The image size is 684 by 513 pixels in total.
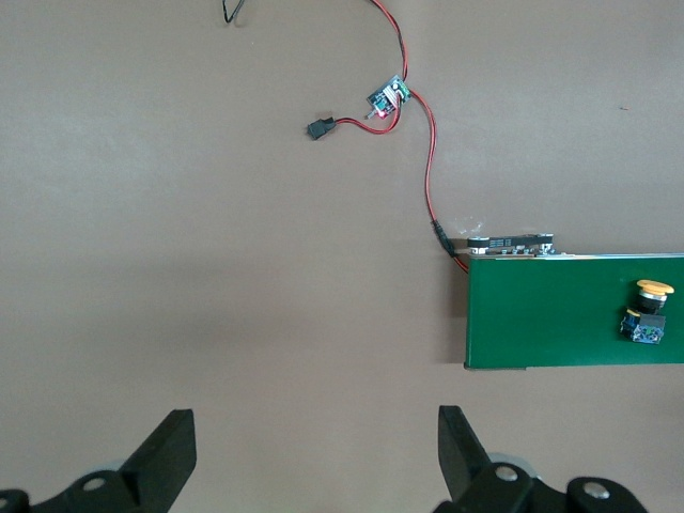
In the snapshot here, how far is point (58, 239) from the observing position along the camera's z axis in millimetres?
592

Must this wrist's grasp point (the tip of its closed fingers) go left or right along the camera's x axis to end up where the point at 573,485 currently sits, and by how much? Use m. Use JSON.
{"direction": "right", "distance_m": 0.065}

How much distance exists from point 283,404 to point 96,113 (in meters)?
0.496

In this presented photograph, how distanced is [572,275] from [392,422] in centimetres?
34.0

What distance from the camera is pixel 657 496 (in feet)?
2.191

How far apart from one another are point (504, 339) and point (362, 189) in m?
0.279

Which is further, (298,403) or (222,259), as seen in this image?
(298,403)

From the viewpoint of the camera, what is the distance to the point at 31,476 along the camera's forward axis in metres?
0.657

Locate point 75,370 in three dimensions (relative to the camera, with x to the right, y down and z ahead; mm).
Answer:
(-412, 167, 627)

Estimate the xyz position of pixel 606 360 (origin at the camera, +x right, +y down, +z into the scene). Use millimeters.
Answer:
(350, 133, 550)

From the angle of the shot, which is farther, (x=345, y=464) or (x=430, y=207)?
(x=345, y=464)

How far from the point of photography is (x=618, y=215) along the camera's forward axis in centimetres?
59.0

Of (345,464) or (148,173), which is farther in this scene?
(345,464)

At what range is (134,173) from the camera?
57.8 cm

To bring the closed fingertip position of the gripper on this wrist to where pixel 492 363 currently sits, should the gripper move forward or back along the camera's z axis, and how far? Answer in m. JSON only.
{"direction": "forward", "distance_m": 0.389}

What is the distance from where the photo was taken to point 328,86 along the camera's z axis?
0.559 metres

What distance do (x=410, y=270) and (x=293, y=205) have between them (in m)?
0.193

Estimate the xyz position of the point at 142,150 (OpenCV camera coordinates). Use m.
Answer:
(-0.282, -0.154, 0.572)

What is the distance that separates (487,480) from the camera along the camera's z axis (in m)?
0.103

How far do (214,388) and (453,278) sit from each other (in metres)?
0.398

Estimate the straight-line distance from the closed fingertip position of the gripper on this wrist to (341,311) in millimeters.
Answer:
449

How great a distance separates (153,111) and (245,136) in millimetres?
129

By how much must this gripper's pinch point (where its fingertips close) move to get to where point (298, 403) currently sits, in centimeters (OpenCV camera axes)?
(-6.2, 15.7, 47.4)

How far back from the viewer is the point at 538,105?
56.4 centimetres

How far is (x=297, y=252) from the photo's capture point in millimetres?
598
